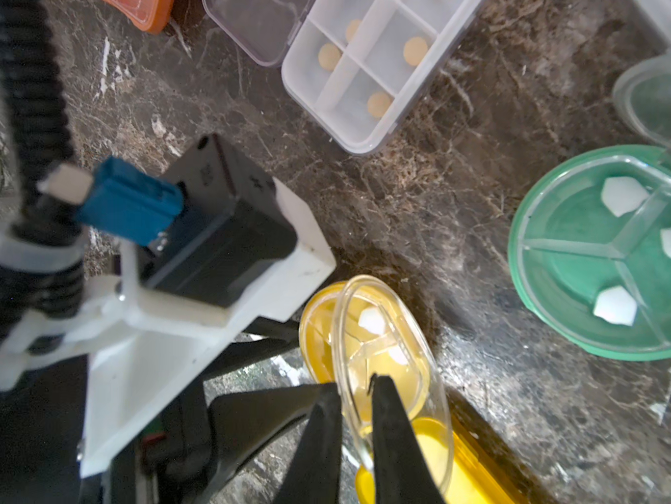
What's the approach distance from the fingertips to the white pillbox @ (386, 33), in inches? roughly 4.5 in
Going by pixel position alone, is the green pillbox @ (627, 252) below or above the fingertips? above
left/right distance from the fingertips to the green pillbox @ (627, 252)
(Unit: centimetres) 10.6 cm right
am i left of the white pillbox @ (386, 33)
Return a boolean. true
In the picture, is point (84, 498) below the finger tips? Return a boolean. true
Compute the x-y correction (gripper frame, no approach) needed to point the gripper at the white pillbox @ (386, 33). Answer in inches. 0.5 in right, 3.4 in up
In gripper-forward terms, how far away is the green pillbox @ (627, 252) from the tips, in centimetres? roughly 4.8 cm
